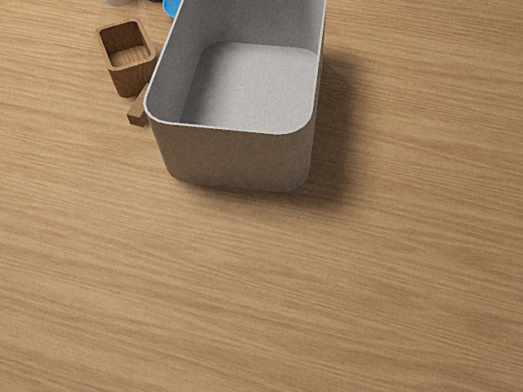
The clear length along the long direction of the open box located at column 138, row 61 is 0.080 metres.
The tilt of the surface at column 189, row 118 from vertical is 90 deg.
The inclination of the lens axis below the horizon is 58 deg.
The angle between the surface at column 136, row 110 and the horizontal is 1 deg.
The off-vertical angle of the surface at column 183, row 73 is 0 deg.
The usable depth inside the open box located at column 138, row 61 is 0.043 metres.
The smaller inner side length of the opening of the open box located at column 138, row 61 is 0.052 metres.
